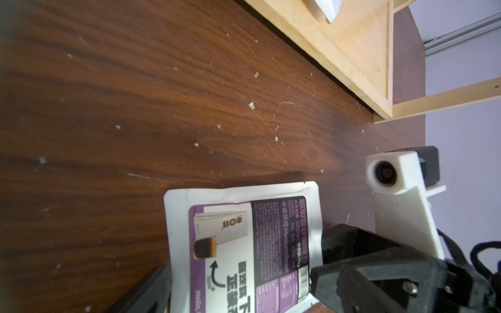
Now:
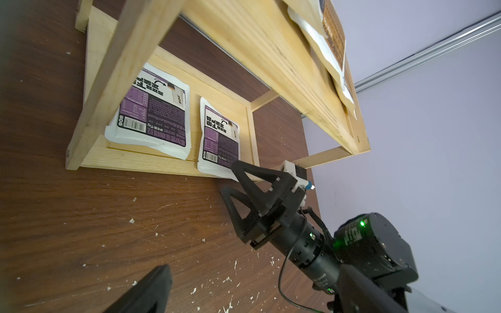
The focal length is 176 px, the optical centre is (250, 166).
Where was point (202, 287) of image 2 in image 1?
hidden
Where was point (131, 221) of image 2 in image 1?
[251, 105]
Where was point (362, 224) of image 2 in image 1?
moved
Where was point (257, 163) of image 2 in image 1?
[392, 88]
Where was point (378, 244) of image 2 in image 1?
moved
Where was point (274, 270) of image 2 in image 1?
hidden
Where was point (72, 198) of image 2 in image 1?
[185, 31]
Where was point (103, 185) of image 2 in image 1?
[222, 32]
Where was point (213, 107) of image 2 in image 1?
out of view
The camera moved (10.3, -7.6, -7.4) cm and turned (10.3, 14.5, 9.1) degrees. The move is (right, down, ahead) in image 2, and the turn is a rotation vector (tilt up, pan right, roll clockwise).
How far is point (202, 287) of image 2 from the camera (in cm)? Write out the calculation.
Same point in image 1: hidden, so can't triangulate
Depth: about 25.7 cm
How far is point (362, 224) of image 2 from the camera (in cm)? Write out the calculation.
Same point in image 1: it moved, so can't triangulate
Depth: about 18.4 cm
